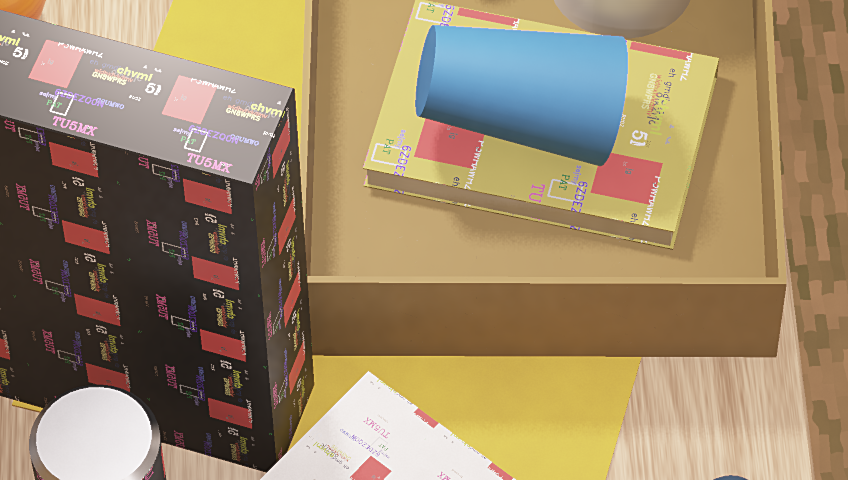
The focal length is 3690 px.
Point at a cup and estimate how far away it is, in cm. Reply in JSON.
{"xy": [526, 87], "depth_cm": 200.2}
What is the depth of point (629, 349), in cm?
201.2
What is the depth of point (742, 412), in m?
2.001
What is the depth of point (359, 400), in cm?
196.4
